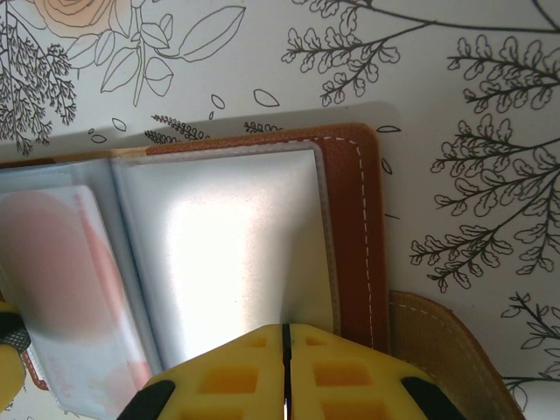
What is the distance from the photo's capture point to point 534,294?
0.072 meters

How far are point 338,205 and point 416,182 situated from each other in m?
0.018

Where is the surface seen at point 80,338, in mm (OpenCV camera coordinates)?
(-69, 44, 115)

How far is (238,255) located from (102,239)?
41 millimetres

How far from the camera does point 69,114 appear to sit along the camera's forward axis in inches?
4.18

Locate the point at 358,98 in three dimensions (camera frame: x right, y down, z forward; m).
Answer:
(0.016, -0.024, 0.074)

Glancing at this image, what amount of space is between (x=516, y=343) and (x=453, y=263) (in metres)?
0.023

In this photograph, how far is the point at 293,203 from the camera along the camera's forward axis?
78mm

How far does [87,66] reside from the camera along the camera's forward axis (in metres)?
0.098

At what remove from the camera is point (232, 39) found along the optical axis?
8.0 cm

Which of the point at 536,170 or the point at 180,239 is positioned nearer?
the point at 536,170

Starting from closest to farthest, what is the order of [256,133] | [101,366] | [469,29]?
[469,29], [256,133], [101,366]

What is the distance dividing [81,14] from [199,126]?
1.85 inches

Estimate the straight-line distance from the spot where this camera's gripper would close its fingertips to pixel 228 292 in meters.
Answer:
0.020

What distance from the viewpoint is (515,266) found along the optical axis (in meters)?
0.072

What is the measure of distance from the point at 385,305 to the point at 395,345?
0.013 meters

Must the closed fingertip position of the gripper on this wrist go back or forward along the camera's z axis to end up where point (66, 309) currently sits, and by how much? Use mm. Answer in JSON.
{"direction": "forward", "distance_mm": 19}

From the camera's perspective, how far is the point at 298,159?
74 mm

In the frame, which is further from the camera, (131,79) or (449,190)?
(131,79)

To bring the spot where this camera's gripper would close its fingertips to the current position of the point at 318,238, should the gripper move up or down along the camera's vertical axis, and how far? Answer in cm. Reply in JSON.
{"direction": "up", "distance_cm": 2.9}

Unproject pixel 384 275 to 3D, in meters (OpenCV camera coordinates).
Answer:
(0.023, 0.015, 0.078)

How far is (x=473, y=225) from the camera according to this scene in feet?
0.238

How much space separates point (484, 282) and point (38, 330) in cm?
14.6

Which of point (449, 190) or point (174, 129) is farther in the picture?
point (174, 129)

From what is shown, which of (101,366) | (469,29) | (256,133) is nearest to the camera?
(469,29)

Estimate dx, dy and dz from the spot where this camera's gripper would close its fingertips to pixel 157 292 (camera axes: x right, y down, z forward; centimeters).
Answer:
(-3.9, -1.1, 0.9)

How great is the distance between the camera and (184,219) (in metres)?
0.090
